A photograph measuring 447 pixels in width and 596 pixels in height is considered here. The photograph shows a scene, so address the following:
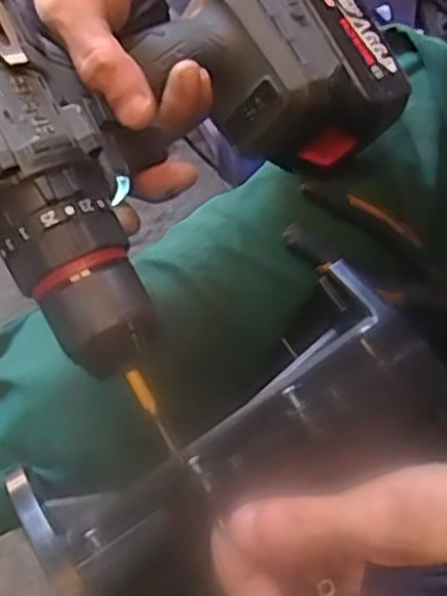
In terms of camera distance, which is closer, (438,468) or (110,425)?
(438,468)

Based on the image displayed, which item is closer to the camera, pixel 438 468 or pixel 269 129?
pixel 438 468

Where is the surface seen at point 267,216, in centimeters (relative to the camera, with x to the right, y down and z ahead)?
(2.5, -4.6, 41.7)

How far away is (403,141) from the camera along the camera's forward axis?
467 mm

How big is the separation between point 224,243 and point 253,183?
0.038 metres

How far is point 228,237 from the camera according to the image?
0.410 m

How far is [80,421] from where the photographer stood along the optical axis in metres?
0.363

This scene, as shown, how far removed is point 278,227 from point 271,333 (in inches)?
2.36

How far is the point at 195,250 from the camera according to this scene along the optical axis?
40.5cm

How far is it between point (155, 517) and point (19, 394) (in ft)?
0.390

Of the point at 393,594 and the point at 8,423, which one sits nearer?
the point at 393,594

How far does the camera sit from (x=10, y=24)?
29.1 centimetres

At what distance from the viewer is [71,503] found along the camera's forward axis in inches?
12.50

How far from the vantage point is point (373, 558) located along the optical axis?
0.246m

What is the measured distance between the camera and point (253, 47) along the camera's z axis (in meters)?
0.402

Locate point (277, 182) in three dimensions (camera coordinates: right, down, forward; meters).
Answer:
(0.031, -0.066, 0.419)

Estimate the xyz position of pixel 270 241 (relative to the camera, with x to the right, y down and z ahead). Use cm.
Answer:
(2.7, -3.2, 41.6)

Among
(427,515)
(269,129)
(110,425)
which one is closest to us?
(427,515)

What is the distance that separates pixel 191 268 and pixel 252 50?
0.123 m

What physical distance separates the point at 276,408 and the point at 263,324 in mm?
145

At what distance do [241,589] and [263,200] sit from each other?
0.224m

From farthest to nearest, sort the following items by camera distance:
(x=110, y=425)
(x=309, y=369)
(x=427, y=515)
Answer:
(x=110, y=425) > (x=309, y=369) > (x=427, y=515)

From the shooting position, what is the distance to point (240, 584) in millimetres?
262
